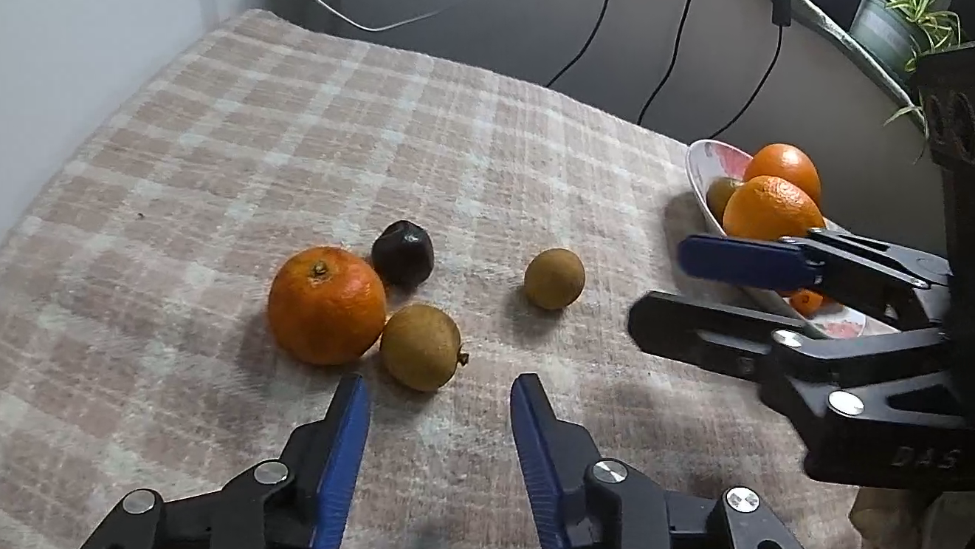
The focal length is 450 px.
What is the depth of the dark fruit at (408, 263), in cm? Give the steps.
Actual span ≈ 2.5 cm
Endpoints: (384, 230), (423, 282)
Span in pixels = √((423 − 384)² + (282 − 230)²) = 65 px
Depth = focal length × actual span / span in pixels = 450 × 2.5 / 65 = 17.3 cm
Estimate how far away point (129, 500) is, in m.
0.062
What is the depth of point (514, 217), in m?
0.221
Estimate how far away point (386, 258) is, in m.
0.168
